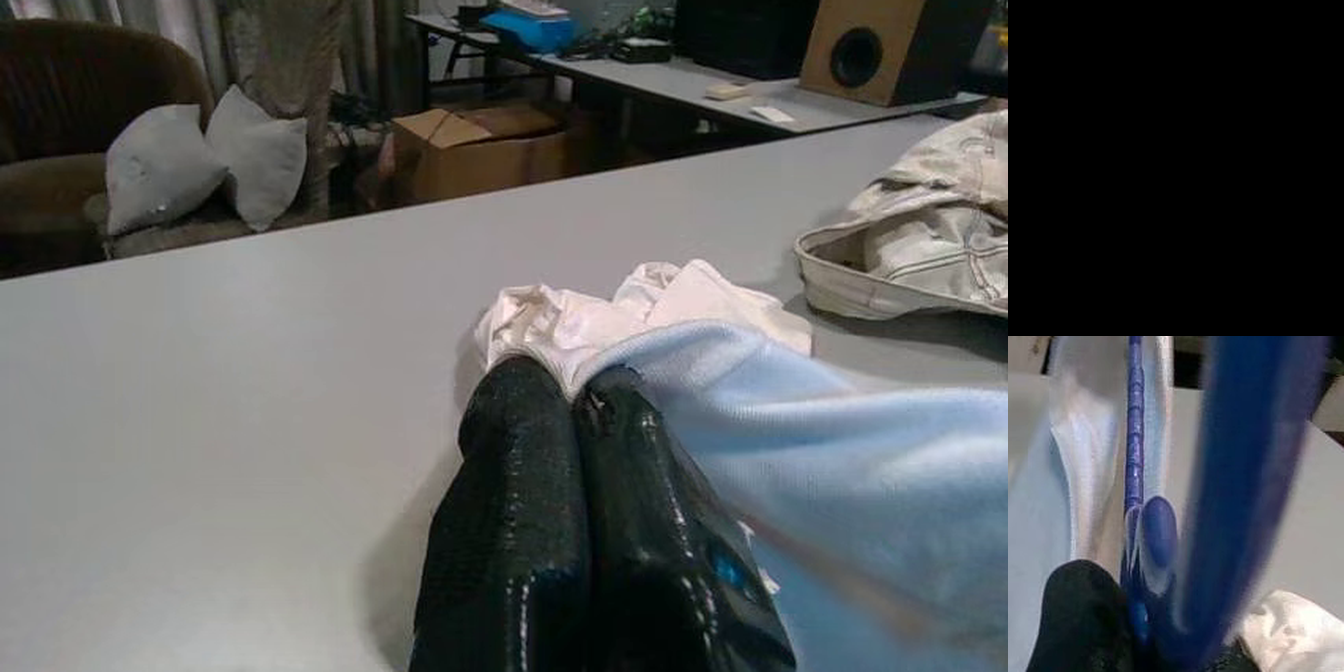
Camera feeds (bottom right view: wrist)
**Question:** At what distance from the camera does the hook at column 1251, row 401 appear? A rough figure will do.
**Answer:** approx. 64 millimetres

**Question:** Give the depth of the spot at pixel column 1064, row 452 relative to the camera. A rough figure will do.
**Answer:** approx. 159 millimetres

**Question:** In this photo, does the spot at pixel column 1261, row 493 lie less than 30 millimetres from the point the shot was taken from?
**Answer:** no

